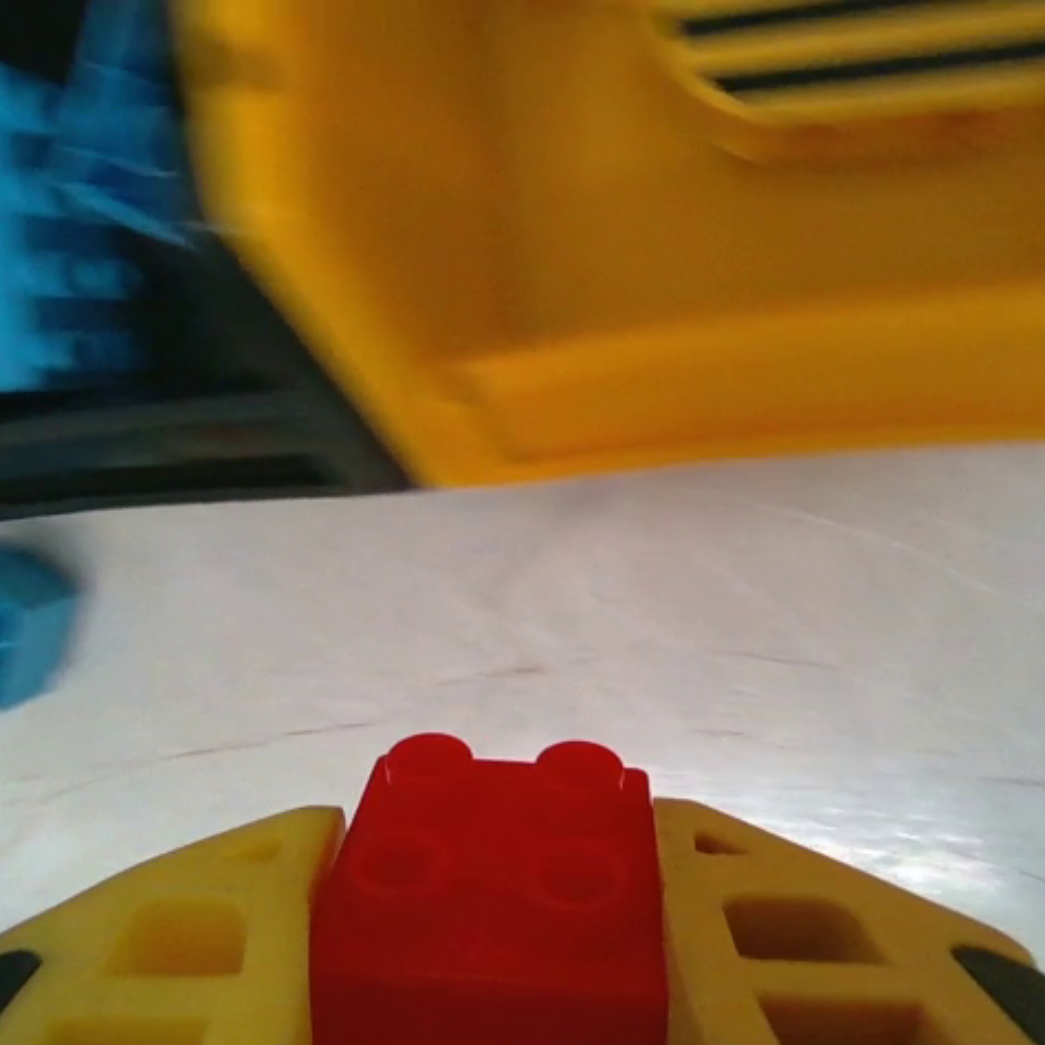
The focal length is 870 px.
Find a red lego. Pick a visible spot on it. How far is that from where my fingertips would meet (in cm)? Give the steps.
Where the fingertips would meet: pixel (487, 856), depth ≈ 9.3 cm
Red lego: pixel (489, 872), depth ≈ 6.7 cm
Forward = object depth - fingertip depth = 6.7 - 9.3 = -2.6 cm
Right of the fingertips ≈ 0.0 cm
Down from the fingertips ≈ -0.9 cm
Straight-line distance = √(forward² + right² + down²) = √((-2.6)² + 0.0² + (-0.9)²) = 2.8 cm
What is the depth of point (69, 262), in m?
0.178
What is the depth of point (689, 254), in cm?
15.6
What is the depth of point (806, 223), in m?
0.148
